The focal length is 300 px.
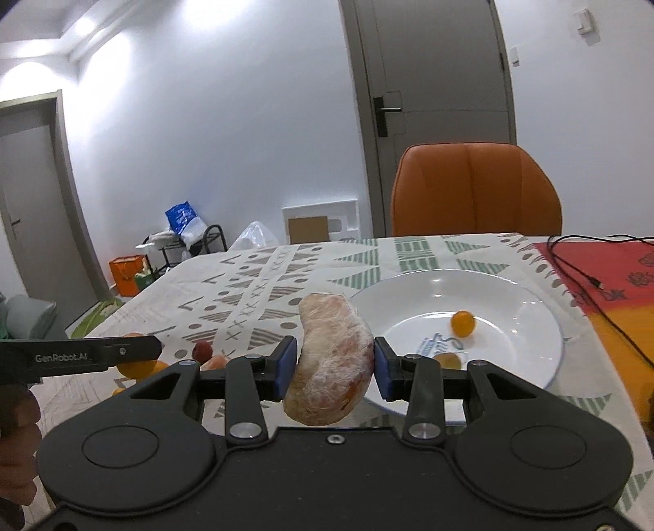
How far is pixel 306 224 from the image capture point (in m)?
1.794

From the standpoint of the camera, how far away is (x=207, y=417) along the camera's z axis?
0.227m

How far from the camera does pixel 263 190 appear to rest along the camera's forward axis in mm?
1801

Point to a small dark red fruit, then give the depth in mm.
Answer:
[202,350], 295 mm

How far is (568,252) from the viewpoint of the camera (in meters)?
0.408

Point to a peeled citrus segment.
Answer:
(332, 360)

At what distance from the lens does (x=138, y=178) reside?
6.191ft

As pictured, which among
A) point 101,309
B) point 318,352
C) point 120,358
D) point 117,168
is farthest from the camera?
point 101,309

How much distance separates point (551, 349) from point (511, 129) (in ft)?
5.499

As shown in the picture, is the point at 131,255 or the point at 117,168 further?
the point at 131,255

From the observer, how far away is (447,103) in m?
1.405

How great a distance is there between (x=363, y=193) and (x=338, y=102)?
549 millimetres

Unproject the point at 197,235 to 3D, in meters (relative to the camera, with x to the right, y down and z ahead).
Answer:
(-0.897, -0.224, 1.824)

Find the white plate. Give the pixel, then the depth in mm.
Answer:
(531,326), 235 mm

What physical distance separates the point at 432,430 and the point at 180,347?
0.345 meters

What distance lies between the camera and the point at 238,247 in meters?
1.740

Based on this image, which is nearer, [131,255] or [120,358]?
[120,358]

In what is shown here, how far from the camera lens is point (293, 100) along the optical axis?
1.537 metres

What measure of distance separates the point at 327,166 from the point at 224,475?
5.764ft

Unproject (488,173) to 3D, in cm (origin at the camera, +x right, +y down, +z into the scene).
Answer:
(40.7, -25.8, 71.7)
